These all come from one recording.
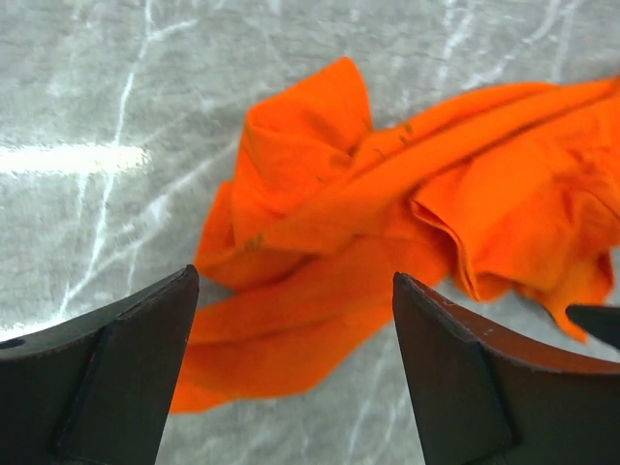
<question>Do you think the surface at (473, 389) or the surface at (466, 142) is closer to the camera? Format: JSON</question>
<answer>{"value": "surface at (473, 389)"}</answer>
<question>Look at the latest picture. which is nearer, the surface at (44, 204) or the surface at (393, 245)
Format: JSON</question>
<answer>{"value": "surface at (44, 204)"}</answer>
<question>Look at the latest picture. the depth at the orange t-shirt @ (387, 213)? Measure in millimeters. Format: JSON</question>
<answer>{"value_mm": 229}</answer>
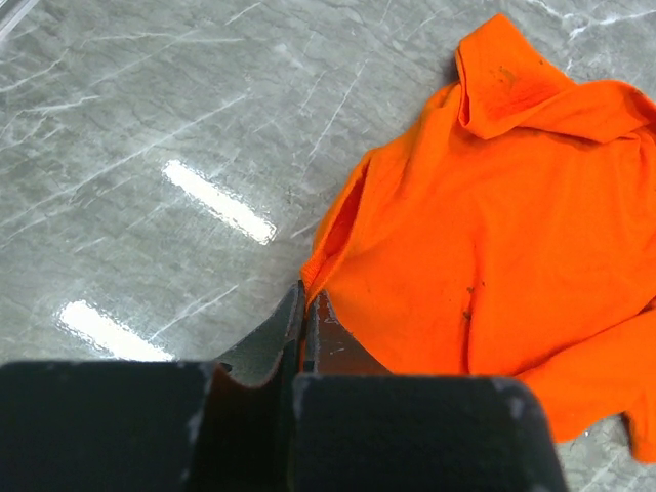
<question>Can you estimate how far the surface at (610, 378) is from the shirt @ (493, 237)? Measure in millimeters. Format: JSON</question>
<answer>{"value_mm": 141}</answer>
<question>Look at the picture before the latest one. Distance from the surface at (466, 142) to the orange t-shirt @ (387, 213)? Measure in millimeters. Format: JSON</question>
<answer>{"value_mm": 68}</answer>
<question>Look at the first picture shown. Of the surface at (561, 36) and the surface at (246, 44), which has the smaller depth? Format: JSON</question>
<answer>{"value": "surface at (246, 44)"}</answer>
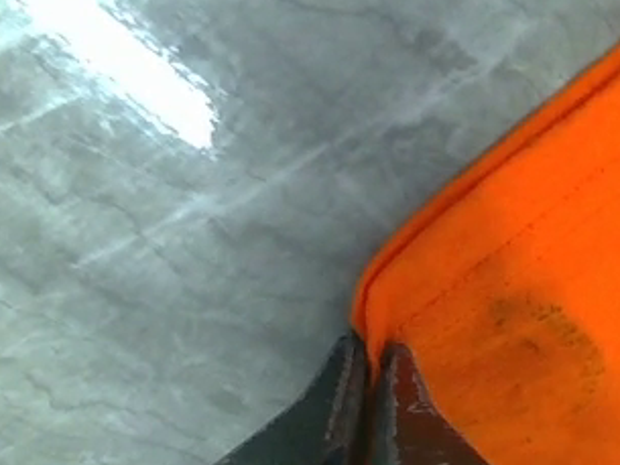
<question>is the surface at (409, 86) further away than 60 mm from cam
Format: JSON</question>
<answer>{"value": true}</answer>
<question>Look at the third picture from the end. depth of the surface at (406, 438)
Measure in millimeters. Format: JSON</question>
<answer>{"value_mm": 287}</answer>
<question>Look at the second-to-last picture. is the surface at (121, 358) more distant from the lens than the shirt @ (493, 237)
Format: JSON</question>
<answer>{"value": false}</answer>
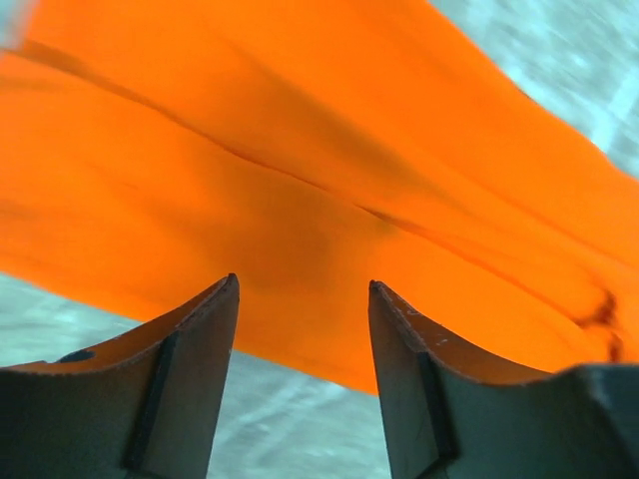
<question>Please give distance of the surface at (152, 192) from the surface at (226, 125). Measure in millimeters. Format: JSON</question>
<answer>{"value_mm": 46}</answer>
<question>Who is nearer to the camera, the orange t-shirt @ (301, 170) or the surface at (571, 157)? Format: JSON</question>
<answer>{"value": "orange t-shirt @ (301, 170)"}</answer>
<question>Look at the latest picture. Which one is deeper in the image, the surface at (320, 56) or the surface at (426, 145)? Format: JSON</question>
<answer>{"value": "surface at (426, 145)"}</answer>
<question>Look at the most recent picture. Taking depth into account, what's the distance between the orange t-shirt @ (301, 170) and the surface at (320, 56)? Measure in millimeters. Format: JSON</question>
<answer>{"value_mm": 54}</answer>
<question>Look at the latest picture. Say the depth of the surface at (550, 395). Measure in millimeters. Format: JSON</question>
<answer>{"value_mm": 38}</answer>
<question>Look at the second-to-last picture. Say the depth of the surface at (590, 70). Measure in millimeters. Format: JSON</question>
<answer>{"value_mm": 130}</answer>
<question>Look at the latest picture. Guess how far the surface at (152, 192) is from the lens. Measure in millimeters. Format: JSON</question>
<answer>{"value_mm": 181}</answer>
